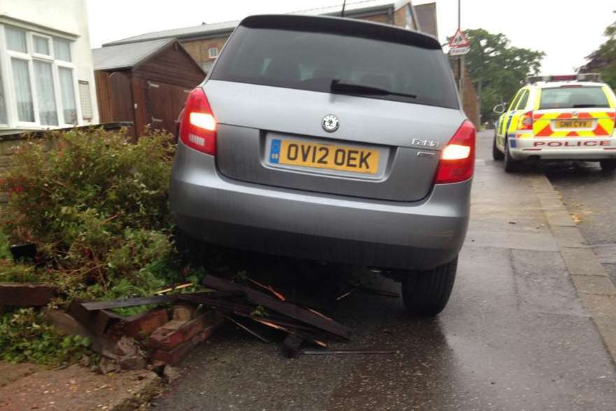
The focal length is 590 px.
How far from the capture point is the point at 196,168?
307 centimetres

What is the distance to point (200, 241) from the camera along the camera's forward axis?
3439 mm

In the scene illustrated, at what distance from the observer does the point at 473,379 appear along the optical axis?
2.97 meters

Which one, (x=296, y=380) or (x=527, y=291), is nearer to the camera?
(x=296, y=380)

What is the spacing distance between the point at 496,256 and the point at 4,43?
11.0 m

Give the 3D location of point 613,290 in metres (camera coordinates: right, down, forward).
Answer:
(2.27, 0.63, 4.39)

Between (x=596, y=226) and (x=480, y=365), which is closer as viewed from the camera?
(x=480, y=365)

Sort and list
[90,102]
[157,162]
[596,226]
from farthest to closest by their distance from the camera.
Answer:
[90,102]
[596,226]
[157,162]

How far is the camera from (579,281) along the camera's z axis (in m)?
4.66

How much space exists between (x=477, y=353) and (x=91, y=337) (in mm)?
2069

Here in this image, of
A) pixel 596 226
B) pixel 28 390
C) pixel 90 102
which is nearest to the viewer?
pixel 28 390

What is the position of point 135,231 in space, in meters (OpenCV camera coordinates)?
(-1.09, 0.16, 3.74)

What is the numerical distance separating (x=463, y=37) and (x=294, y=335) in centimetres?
1651

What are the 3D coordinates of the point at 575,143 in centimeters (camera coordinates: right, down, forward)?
(419, -97, 923)

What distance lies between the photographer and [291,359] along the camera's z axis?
3.17 metres

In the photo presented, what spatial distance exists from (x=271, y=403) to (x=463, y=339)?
135cm

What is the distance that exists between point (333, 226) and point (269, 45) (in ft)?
3.78

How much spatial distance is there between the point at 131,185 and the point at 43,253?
686mm

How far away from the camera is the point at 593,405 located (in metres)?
2.69

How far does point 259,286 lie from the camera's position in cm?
360

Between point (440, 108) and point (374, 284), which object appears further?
point (374, 284)

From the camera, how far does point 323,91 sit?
3156 mm

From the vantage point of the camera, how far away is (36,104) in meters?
13.0
